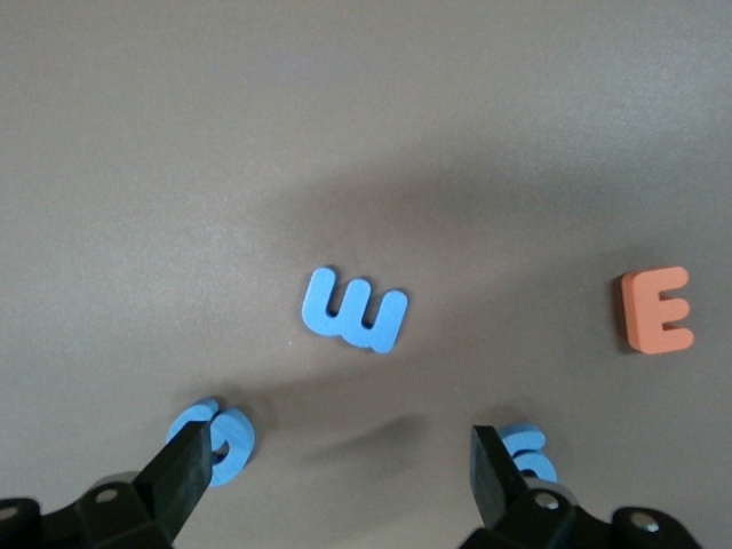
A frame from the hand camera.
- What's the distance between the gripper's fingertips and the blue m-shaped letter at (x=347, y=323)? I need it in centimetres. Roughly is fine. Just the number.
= 5
